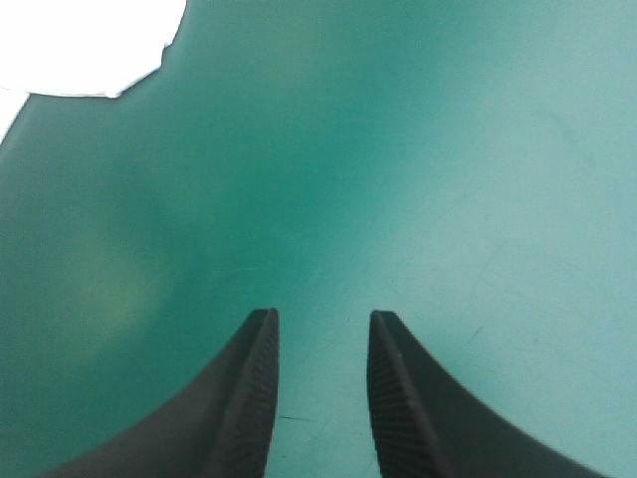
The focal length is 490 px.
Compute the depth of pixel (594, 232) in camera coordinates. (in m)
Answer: I'd say 0.334 m.
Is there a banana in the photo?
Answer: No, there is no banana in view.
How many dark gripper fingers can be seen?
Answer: Two dark gripper fingers can be seen.
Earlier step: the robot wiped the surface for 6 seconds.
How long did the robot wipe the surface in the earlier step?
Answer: 6 seconds
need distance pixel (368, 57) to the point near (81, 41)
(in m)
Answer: My estimate is 0.268 m.
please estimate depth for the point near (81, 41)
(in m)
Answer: It's about 0.459 m away.
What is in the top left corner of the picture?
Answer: It is a plain bright white area bordering the green surface.
